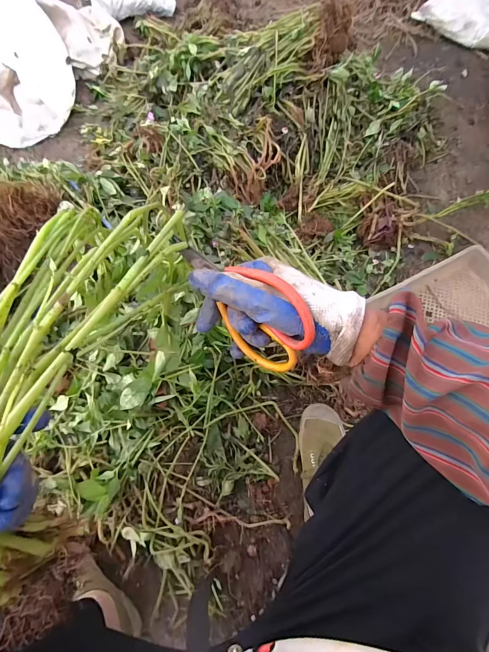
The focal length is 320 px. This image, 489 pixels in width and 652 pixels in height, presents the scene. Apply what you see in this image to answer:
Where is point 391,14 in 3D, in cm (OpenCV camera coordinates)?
(57.7, -121.9, 124.9)

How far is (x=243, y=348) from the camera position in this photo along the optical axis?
29.7 centimetres

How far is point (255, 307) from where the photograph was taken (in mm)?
247

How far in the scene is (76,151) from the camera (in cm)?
101.1

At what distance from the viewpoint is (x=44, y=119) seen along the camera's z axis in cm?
103.2

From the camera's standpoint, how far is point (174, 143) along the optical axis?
889 millimetres

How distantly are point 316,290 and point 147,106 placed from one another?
1.125 meters

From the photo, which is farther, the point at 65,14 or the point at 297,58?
the point at 65,14

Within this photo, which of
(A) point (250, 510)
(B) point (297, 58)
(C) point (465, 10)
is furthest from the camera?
(C) point (465, 10)

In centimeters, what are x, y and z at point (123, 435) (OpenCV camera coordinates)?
(-23.0, 20.8, 60.8)

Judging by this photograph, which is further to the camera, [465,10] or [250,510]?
[465,10]

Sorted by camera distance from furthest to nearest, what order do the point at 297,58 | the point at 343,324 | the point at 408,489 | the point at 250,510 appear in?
the point at 297,58, the point at 250,510, the point at 408,489, the point at 343,324

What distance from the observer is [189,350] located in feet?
2.083

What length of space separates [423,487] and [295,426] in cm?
37.4

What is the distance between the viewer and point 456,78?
118.0 cm

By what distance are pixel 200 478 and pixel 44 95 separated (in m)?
1.251

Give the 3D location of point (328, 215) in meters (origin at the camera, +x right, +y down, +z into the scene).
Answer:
(0.228, -0.298, 0.865)

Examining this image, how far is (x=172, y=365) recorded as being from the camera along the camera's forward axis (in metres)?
0.428

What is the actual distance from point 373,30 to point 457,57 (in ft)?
1.118

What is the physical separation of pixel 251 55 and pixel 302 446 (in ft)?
3.262

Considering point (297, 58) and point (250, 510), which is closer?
point (250, 510)

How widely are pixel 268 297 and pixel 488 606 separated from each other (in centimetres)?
33.9

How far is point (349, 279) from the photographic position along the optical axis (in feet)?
2.658
